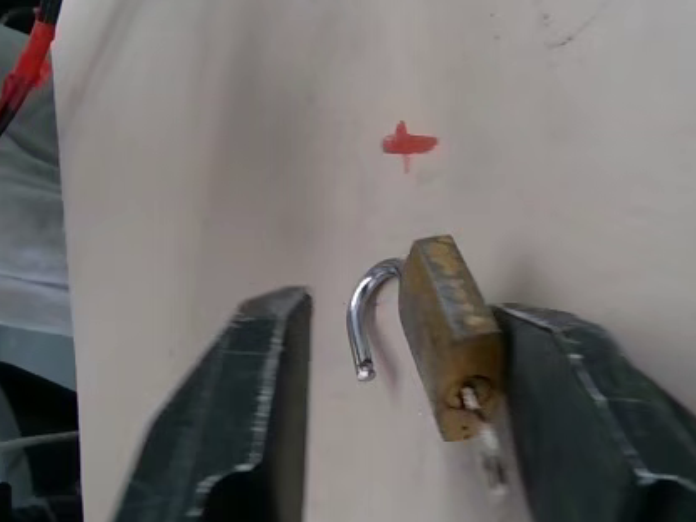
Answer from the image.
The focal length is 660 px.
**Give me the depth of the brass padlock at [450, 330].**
about 9.7 centimetres

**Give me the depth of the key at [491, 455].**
about 10.5 centimetres

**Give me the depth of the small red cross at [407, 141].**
about 14.2 centimetres

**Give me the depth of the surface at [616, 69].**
about 10.9 centimetres

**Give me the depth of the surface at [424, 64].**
about 14.3 centimetres

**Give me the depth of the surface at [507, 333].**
about 10.0 centimetres

